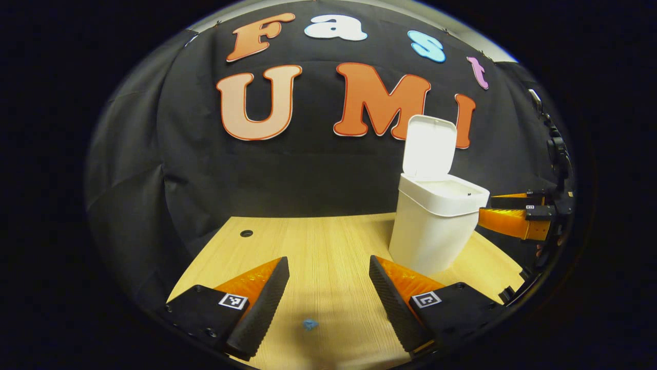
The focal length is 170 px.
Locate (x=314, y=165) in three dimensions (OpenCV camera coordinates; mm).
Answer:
(-39, -74, 457)

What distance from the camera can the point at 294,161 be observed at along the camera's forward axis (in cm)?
44.5

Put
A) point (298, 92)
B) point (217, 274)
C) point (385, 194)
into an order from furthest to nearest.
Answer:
point (385, 194) > point (298, 92) > point (217, 274)

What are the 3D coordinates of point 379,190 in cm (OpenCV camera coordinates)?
(16.4, 0.6, 51.1)

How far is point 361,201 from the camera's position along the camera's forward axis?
0.529m

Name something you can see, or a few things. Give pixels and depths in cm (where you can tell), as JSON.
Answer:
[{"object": "table", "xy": [317, 246], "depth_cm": 40.2}, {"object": "small blue scrap", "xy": [309, 324]}, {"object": "bin", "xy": [433, 230]}]

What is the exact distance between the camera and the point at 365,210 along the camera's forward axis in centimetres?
55.0

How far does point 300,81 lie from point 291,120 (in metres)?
0.130

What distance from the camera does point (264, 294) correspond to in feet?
0.259

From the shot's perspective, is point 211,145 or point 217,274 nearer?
point 217,274

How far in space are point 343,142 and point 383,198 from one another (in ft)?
0.829

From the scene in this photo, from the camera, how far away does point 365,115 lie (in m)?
0.408

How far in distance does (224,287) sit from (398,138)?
51.7cm

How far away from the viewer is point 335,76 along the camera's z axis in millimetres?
346

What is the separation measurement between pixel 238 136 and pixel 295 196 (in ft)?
0.878

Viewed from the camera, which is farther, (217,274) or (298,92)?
(298,92)

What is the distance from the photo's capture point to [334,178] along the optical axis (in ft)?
1.574

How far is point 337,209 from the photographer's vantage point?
535 millimetres
